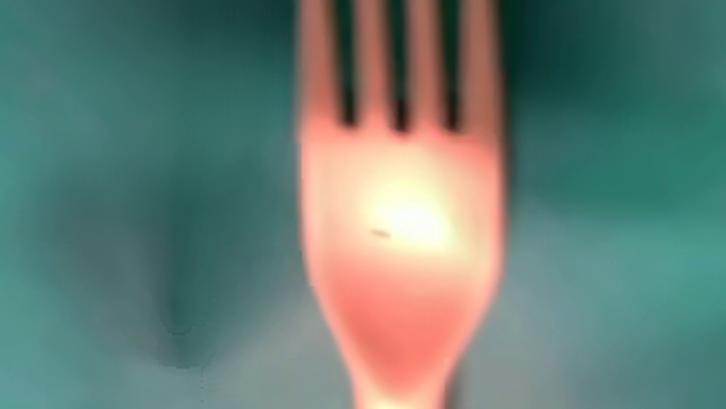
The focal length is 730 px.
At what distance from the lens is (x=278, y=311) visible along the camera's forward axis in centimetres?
11.0

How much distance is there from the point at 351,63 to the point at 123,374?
0.06m

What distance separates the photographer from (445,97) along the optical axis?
0.294 ft

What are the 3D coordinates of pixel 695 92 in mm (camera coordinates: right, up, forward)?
(41, 14, 87)

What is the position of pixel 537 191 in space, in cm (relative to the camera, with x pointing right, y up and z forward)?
(2.4, 0.2, 9.6)

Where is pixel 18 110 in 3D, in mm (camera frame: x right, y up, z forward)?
(-46, 12, 103)

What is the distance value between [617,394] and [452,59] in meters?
0.06

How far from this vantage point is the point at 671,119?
8.9cm

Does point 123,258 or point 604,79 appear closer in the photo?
point 604,79

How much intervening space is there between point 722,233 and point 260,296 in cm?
6.6

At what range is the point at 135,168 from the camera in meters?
0.10

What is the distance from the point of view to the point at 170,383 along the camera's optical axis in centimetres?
11.9

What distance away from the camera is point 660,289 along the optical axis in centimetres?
9.8

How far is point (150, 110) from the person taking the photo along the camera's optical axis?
0.328 ft

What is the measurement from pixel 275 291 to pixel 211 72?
0.107 feet

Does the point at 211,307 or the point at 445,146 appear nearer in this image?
the point at 445,146

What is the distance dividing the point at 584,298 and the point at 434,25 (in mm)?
44

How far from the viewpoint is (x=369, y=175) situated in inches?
3.60

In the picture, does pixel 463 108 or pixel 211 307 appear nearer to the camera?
pixel 463 108

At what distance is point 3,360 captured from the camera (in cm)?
12.2

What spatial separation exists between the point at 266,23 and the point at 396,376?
0.05 metres
